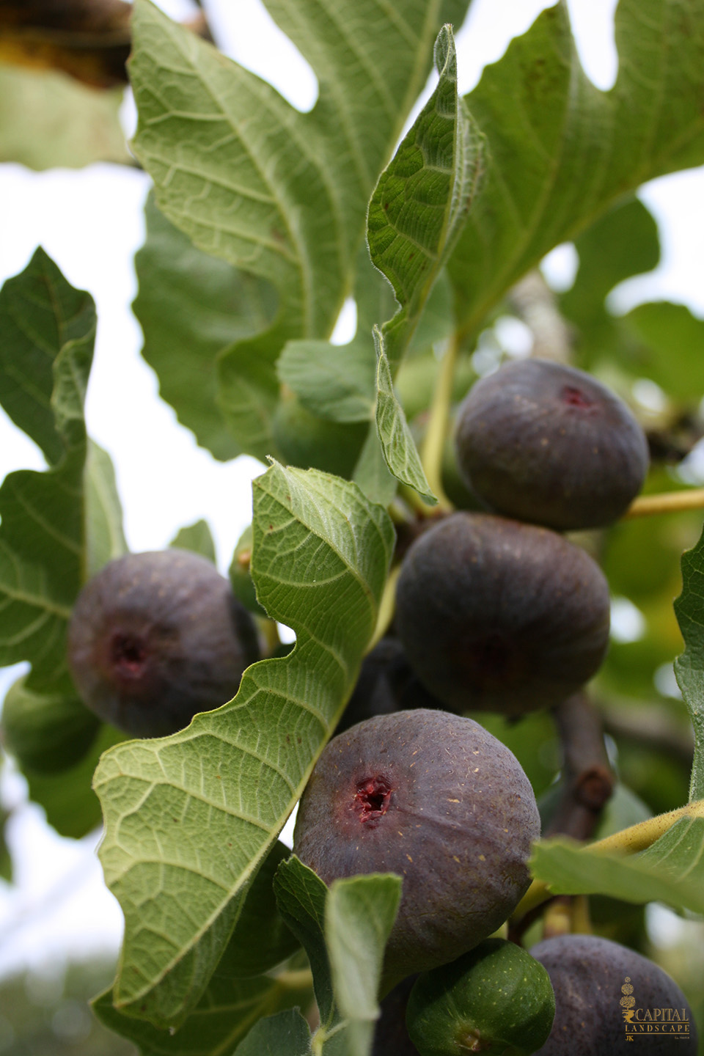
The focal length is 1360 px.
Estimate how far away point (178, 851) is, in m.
0.247
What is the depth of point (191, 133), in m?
0.352
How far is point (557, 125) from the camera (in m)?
0.367
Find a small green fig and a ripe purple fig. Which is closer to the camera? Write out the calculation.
Small green fig: pixel (316, 438), depth: about 34.6 cm
Ripe purple fig: pixel (422, 827), depth: about 24.4 cm
Depths: 24.4 < 34.6
Closer: ripe purple fig
